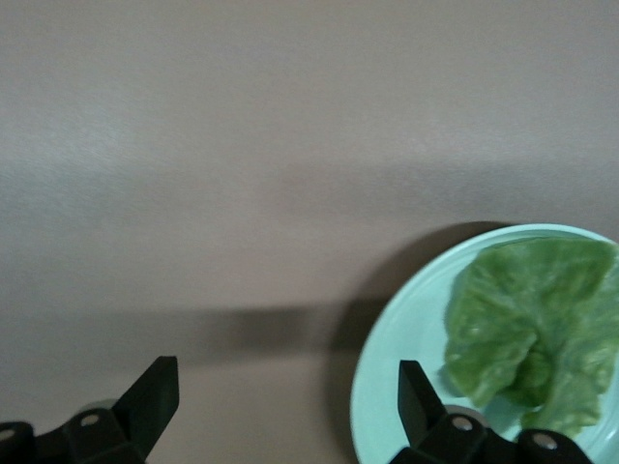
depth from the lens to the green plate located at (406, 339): 209 millimeters
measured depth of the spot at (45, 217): 187 millimeters
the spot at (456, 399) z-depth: 220 millimeters
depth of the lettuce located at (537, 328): 206 millimeters
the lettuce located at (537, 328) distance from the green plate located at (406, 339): 72 millimeters
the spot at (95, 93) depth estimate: 182 millimeters
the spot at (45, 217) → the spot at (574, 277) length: 276 millimeters
